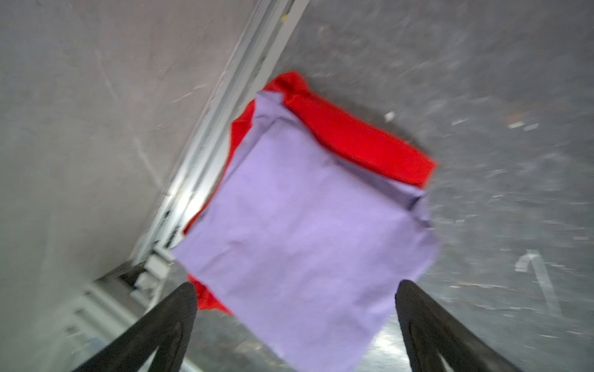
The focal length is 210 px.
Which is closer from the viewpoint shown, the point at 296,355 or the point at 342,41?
the point at 296,355

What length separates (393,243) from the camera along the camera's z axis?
0.185 metres

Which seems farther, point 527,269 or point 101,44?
point 527,269

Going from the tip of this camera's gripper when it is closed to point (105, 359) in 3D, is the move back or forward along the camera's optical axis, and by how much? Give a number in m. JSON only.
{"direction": "back", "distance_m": 0.038}

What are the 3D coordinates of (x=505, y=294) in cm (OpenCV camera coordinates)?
(22.3, 11.7, 22.2)

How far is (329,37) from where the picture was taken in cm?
24.5

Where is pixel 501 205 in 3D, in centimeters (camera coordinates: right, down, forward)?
(21.8, 2.8, 22.1)

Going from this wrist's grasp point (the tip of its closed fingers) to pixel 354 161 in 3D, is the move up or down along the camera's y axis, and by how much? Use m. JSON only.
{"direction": "up", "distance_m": 0.068}

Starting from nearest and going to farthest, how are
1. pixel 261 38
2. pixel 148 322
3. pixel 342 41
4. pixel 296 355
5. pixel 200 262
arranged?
pixel 148 322 < pixel 296 355 < pixel 200 262 < pixel 342 41 < pixel 261 38

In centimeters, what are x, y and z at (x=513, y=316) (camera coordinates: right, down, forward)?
(23.1, 13.8, 22.2)

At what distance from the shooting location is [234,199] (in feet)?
0.697

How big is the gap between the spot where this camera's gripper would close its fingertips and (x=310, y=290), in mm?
112

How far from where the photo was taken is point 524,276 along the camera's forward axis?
0.720 feet

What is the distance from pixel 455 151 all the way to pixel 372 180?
0.101m

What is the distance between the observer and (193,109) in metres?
0.274

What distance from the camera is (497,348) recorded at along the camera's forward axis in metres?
0.224

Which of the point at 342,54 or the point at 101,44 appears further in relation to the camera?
the point at 342,54

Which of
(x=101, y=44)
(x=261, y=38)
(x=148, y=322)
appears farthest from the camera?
(x=261, y=38)

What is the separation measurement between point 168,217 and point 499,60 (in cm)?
44.3

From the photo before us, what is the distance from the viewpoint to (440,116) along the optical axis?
0.229m

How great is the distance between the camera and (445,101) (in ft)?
0.746

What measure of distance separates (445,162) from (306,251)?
17.7 cm

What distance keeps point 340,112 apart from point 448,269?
201 mm

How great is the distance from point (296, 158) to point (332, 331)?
0.501 ft

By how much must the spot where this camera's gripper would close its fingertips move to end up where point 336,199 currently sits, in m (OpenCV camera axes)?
(0.037, -0.033, 0.099)

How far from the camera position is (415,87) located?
232 mm

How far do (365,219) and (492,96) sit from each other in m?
0.188
